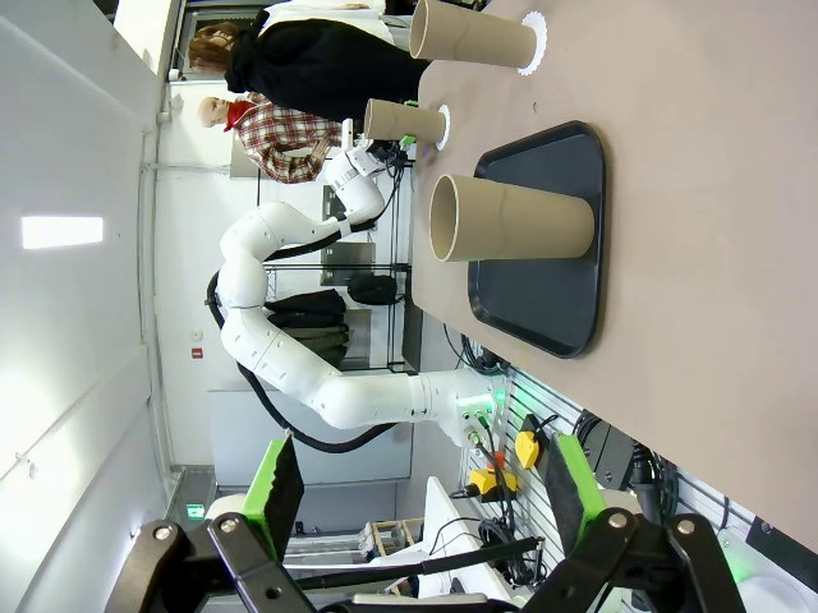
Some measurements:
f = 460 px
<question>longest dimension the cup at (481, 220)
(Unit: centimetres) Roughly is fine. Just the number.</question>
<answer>17</answer>
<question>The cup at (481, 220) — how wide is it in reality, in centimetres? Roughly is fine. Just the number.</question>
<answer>7</answer>
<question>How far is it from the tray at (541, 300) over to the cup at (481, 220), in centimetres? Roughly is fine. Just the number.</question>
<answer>20</answer>
